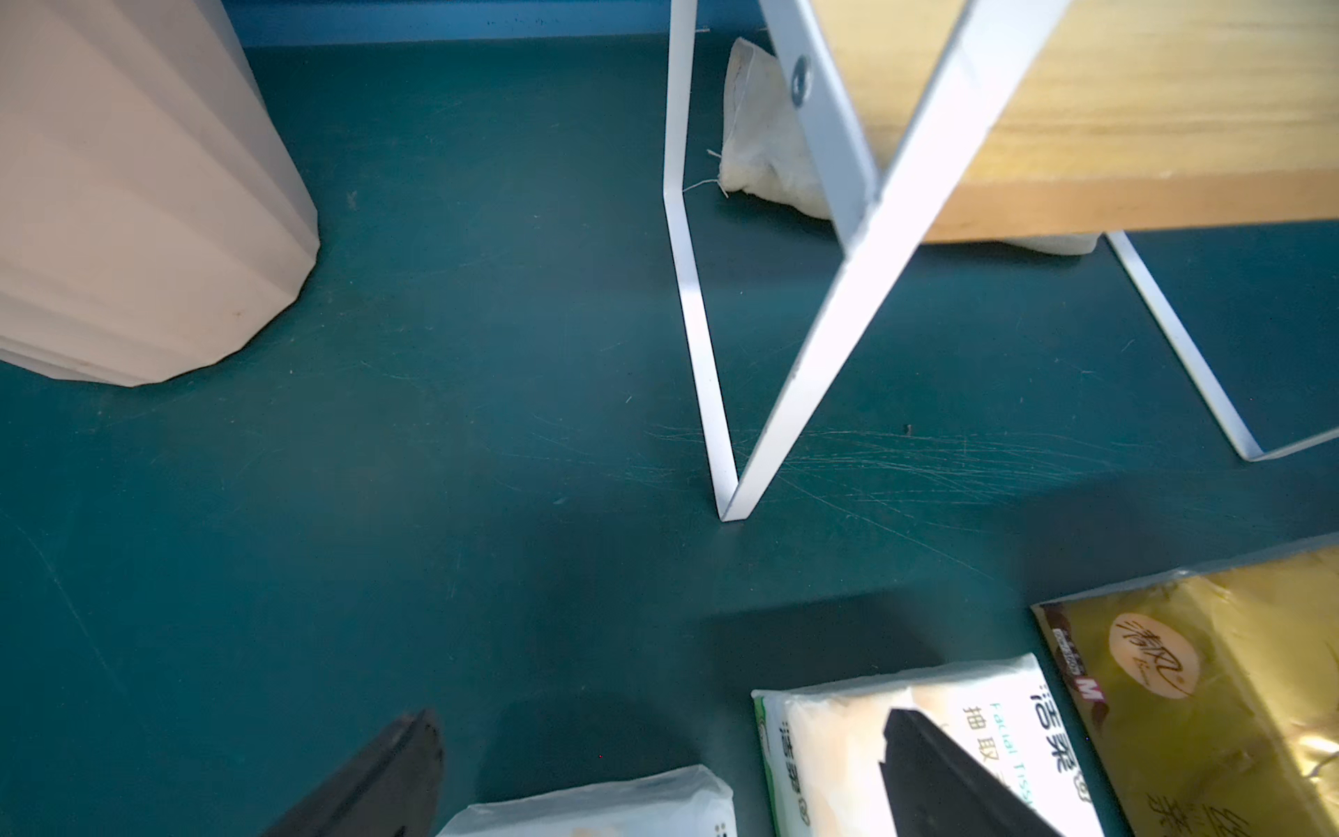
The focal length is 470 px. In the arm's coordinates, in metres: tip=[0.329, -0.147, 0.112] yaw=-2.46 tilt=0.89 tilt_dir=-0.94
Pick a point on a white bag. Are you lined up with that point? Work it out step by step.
White bag: pixel (681, 803)
Where the gripper would land if lowered vertically: (649, 684)
Error right in the picture ≈ 0.009 m
Error up in the picture ≈ -0.030 m
Picture right, in the arm's axes = (cos(yaw), sin(yaw)) = (cos(-2.46), sin(-2.46)) = (-0.777, -0.630)
Picture up, in the arm's axes = (-sin(yaw), cos(yaw)) = (0.630, -0.777)
Move = error right × picture right + error up × picture up = 0.009 × (-0.777, -0.630) + (-0.030) × (0.630, -0.777) = (-0.026, 0.018) m
Target = tip + move = (0.329, -0.147) + (-0.026, 0.018) = (0.303, -0.129) m
Length of the move = √((-0.026)² + 0.018²) = 0.032 m
Lined up (within 0.02 m)? 0.032 ≥ 0.02, so no
